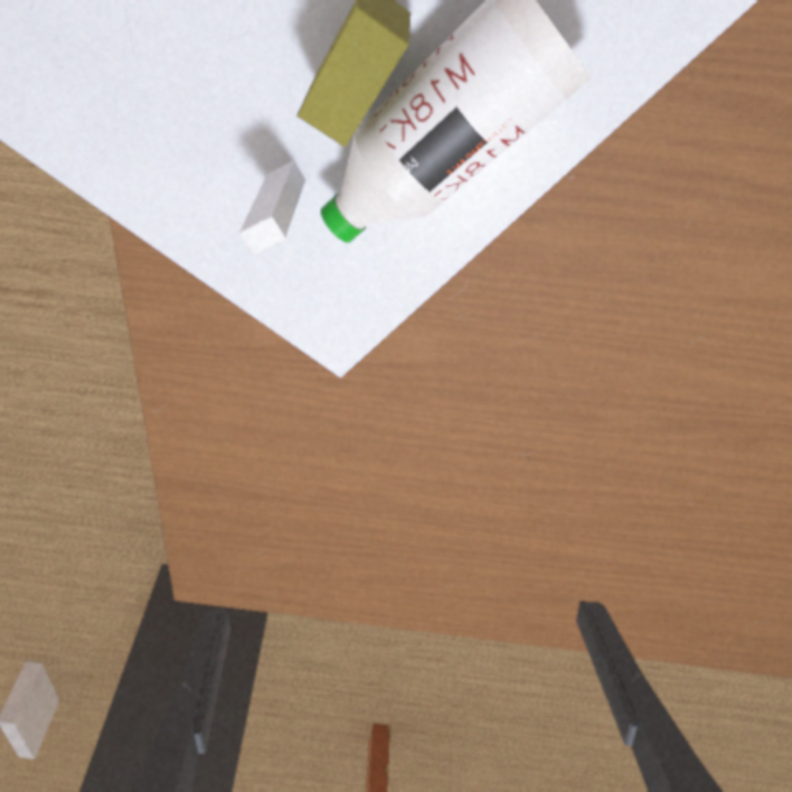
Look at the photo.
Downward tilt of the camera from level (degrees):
50
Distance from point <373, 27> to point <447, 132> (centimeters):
6.7
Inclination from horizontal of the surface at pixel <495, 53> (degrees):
32
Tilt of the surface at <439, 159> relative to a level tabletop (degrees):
5
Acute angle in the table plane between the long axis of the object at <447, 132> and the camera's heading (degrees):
45
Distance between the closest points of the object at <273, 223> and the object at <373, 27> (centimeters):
5.2
